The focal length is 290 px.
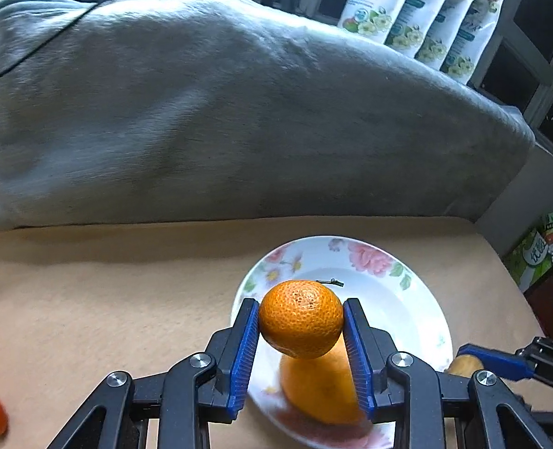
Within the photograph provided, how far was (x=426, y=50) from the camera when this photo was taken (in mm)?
356

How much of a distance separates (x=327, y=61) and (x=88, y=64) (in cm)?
16.3

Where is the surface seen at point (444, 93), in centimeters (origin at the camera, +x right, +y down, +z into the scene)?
(15.4, -12.5, 21.3)

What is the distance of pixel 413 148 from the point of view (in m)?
0.25

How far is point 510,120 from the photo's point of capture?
0.840ft

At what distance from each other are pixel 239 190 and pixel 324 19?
0.86 metres

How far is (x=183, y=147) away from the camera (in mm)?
184

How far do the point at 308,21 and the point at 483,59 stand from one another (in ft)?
4.37

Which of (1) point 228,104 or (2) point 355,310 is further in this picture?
(1) point 228,104

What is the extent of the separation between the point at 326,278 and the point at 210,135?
149 mm

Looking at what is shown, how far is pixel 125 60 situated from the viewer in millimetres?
141

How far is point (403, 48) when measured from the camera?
345 mm

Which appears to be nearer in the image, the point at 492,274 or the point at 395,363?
the point at 395,363

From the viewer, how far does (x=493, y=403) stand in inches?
1.83

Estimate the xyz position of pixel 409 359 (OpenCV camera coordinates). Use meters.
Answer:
(0.039, 0.040, 0.071)

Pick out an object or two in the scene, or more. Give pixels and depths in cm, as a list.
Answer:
- white flowered plate (399,295): 23.6 cm
- small orange mandarin (301,317): 10.2 cm
- large orange (320,388): 12.9 cm

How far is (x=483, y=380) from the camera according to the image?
2.20 inches

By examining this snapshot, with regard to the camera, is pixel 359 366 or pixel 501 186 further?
pixel 501 186
